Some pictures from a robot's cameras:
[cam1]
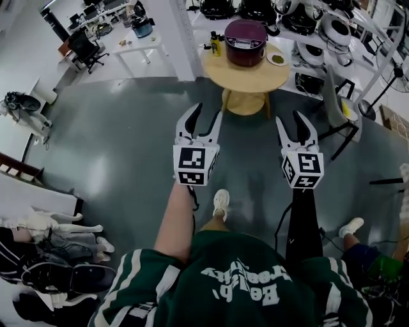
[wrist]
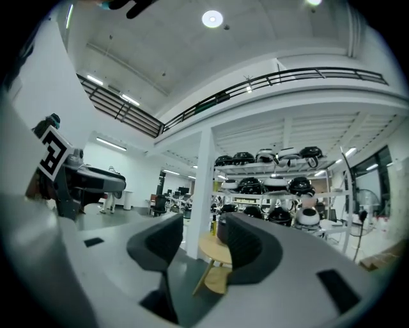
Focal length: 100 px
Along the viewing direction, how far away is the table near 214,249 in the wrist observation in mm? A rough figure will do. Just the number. 565
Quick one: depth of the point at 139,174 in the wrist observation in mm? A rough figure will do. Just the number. 3791
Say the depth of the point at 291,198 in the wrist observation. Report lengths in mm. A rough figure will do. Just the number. 843
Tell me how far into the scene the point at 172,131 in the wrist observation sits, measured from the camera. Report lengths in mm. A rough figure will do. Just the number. 2555
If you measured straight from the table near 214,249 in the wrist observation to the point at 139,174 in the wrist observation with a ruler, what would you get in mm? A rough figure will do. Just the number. 4417
